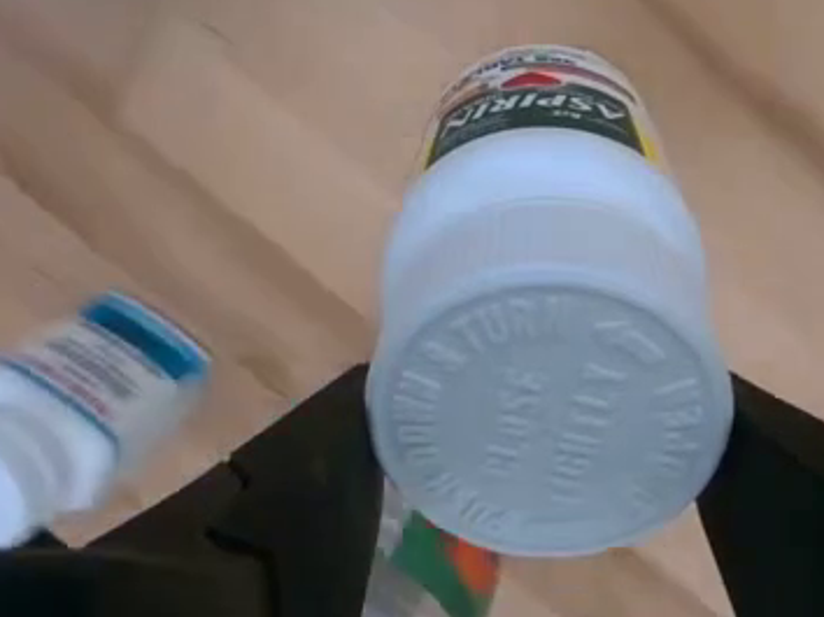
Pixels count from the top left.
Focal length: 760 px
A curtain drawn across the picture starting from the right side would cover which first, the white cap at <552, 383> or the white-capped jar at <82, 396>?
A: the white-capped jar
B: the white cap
B
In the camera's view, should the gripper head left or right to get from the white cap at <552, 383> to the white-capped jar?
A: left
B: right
A
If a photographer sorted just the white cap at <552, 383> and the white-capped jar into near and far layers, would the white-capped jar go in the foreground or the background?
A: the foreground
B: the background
B
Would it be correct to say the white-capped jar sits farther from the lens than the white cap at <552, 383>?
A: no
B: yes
B
